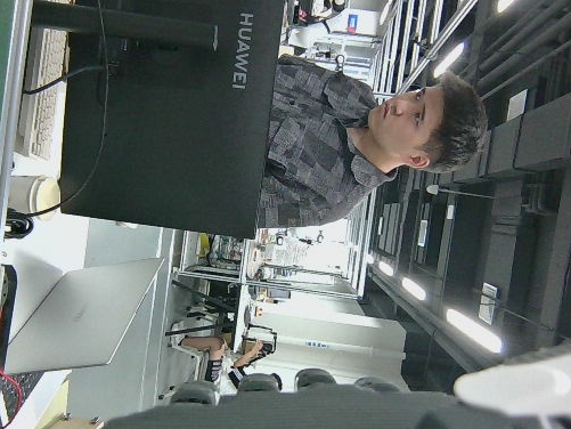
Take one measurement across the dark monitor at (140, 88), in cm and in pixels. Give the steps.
True size ≈ 31.3 cm
Opposite edges: (69, 80), (270, 105)
Size in pixels = √((270 − 69)² + (105 − 80)²) = 203 px
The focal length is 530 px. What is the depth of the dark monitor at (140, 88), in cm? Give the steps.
Depth = focal length × true size / size in pixels = 530 × 31.3 / 203 = 81.7 cm
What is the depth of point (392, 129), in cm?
104.1
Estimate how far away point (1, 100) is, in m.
0.351
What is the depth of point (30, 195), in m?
0.759
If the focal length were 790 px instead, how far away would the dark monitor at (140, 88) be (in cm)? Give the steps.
Depth = focal length × true size / size in pixels = 790 × 31.3 / 203 = 121.8 cm
